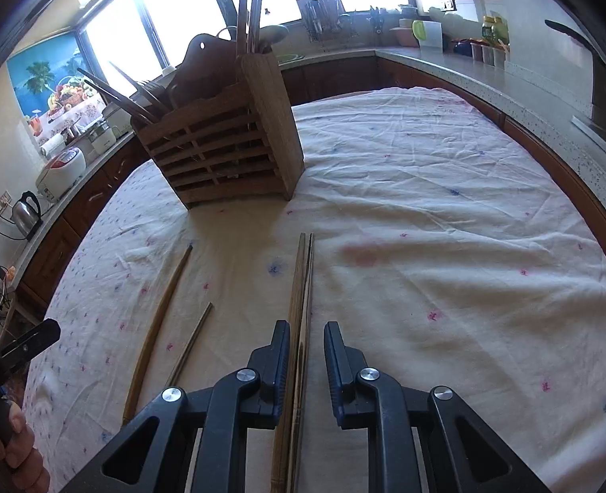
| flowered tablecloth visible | yes |
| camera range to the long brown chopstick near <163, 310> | 17.3 centimetres |
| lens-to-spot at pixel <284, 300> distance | 15.5 centimetres |
